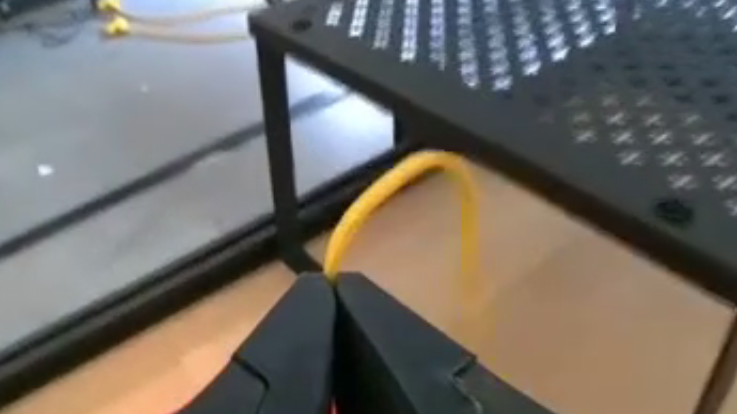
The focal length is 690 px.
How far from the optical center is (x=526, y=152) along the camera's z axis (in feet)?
0.73

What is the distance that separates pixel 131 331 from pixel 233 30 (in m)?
2.36

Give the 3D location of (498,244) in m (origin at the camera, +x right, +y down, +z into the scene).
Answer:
(0.073, 0.021, 0.415)

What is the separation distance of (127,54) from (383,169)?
90.06 inches

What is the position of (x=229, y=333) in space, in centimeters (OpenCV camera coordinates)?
(-7.5, 6.8, 36.4)

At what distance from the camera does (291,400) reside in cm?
6.6

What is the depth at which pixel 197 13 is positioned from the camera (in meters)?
2.72

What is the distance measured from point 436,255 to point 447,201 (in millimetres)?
49

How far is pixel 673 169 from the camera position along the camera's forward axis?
213 millimetres

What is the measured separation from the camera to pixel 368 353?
81mm

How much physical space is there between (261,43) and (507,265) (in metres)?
0.19

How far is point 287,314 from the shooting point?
88mm

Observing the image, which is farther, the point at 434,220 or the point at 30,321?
the point at 30,321

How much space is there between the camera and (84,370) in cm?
34.4

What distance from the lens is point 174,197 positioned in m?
1.79

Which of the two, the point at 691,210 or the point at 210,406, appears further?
the point at 691,210

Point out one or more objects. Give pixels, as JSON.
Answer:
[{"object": "yellow band", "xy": [377, 195]}]

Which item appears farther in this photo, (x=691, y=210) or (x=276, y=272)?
(x=276, y=272)
